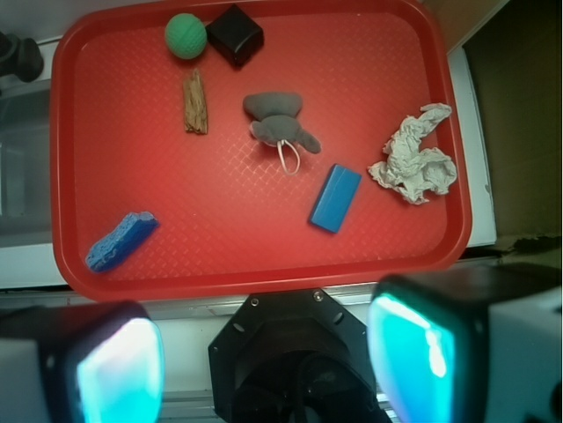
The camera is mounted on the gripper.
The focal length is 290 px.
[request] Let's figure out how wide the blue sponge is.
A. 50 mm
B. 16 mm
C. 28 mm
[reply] C. 28 mm
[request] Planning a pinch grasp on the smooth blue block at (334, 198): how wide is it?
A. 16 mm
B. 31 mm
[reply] B. 31 mm
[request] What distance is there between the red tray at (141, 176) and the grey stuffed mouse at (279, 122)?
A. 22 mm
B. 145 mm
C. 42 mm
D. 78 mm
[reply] B. 145 mm
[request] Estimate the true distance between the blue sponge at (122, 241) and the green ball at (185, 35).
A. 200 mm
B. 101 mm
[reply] A. 200 mm
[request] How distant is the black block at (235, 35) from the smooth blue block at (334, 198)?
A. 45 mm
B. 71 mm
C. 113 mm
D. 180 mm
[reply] D. 180 mm
